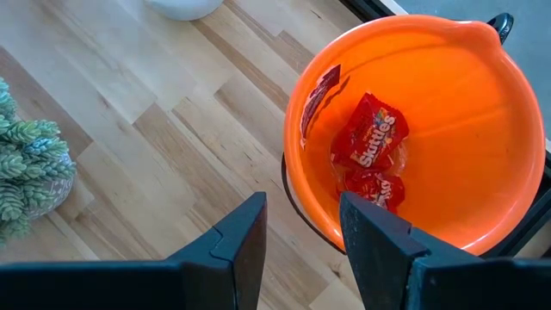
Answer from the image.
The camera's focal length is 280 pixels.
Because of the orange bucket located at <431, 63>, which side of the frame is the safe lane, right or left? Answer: left
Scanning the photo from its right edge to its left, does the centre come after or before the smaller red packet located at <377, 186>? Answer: after
